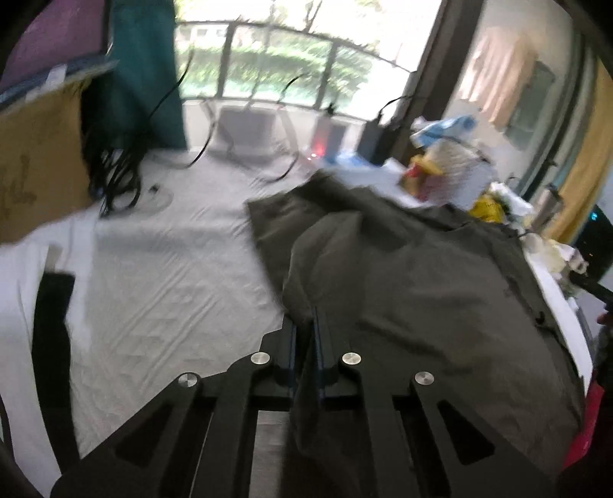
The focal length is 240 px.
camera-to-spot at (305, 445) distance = 9.1 centimeters.
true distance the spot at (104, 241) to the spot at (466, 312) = 33.5 centimeters.
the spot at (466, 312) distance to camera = 19.2 centimeters.
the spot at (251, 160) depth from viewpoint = 29.3 centimeters.
